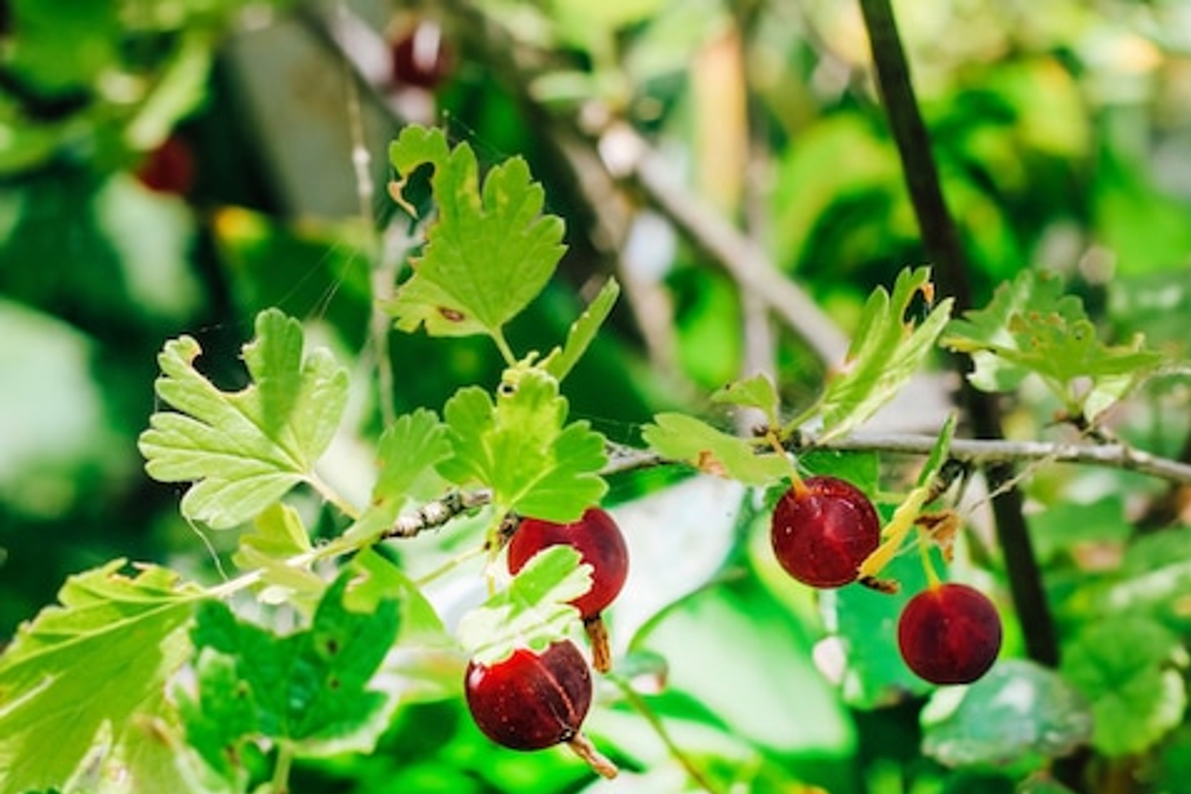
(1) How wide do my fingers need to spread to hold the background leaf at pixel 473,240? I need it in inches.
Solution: approximately 0.9 in
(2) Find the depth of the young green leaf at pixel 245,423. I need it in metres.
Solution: approximately 0.289 m
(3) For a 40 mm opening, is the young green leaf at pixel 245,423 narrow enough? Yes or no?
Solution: yes
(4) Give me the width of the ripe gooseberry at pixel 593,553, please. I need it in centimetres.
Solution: approximately 1.4 cm
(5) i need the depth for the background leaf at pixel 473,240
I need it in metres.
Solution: approximately 0.291 m
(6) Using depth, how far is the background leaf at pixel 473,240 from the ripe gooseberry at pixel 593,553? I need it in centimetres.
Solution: approximately 4.0 cm
